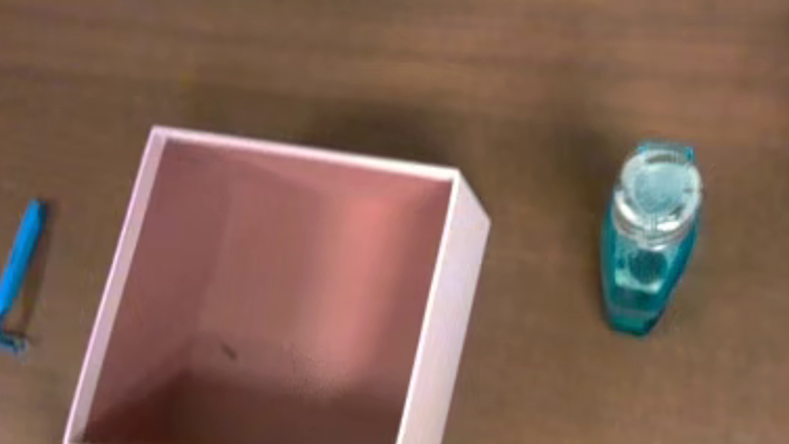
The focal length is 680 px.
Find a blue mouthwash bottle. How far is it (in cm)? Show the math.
Pixel: (651, 225)
Edge pixels: (603, 222), (689, 250)
Apparent span = √((689 - 603)² + (250 - 222)²) = 90 px
Real span ≈ 3.6 cm
Depth = focal length · real span / apparent span = 680 · 3.6 / 90 = 27.2 cm
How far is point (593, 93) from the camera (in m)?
0.447
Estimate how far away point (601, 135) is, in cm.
44.1
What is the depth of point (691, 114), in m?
0.431
